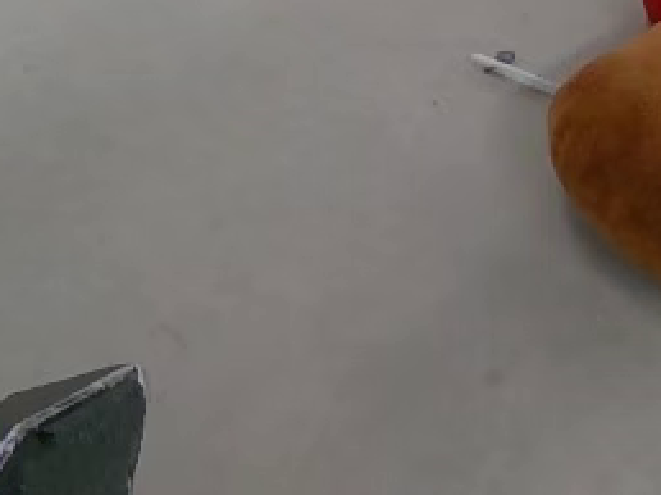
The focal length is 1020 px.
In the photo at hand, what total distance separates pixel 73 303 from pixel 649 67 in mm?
135

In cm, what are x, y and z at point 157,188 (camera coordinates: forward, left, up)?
(23.6, 3.9, 1.3)

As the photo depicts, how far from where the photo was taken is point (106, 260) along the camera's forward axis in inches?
8.75

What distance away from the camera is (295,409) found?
20.3 cm

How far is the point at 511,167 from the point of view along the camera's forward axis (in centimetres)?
25.4

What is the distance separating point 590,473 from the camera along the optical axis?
20.1cm

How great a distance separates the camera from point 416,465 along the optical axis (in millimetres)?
198

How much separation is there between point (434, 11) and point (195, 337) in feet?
0.431

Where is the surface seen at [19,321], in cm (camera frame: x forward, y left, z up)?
(21.0, 6.3, -1.5)

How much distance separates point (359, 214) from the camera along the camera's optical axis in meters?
0.239

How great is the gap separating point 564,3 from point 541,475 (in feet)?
0.531

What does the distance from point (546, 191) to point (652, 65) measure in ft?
0.141

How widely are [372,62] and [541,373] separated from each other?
4.04 inches

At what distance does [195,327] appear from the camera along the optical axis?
0.213 m

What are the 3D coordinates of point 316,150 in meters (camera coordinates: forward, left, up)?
(0.250, 0.003, 0.024)

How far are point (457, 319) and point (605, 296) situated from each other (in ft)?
0.122

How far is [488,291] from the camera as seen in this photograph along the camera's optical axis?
228mm

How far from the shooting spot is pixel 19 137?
0.796 feet
